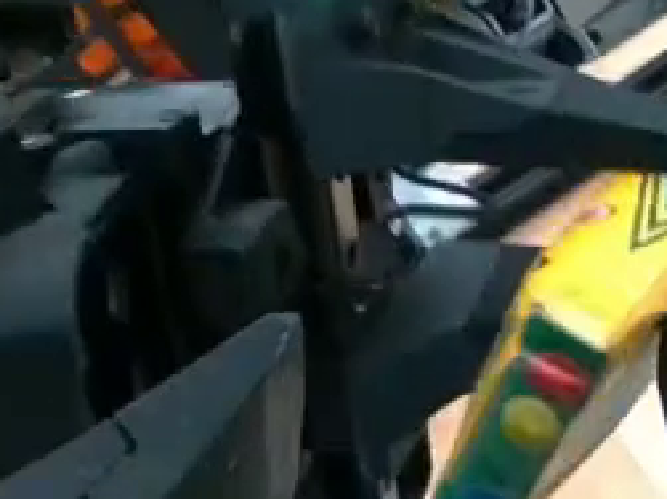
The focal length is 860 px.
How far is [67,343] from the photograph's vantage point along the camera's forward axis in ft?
0.405

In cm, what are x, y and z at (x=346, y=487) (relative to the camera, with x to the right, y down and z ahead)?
(0.3, 4.7, 17.4)

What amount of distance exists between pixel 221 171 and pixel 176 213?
1.1cm

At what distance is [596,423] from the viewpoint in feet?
0.374

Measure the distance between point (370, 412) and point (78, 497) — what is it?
109 millimetres

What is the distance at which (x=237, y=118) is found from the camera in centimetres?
16.1

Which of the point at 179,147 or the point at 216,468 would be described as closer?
the point at 216,468

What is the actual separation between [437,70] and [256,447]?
10.0 centimetres

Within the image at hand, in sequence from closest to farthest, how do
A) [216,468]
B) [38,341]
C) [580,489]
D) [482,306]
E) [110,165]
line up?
[216,468], [38,341], [110,165], [482,306], [580,489]

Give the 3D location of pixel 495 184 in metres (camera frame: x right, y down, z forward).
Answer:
(0.118, -0.047, 0.612)

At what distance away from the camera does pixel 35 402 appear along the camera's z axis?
5.00 inches

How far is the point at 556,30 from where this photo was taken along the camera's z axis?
7.556 ft

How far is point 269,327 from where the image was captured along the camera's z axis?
0.100 metres

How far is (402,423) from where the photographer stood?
17.0 centimetres

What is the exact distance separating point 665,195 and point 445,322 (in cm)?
5.4

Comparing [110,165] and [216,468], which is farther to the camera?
[110,165]

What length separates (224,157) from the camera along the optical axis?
15.9cm

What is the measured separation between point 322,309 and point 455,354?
2.8cm

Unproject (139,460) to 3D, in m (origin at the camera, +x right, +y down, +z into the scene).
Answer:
(-0.015, 0.016, 0.069)

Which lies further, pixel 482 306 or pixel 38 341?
pixel 482 306

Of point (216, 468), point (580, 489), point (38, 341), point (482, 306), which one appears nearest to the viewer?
point (216, 468)

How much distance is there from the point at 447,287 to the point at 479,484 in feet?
0.219

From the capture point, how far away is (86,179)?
0.487ft
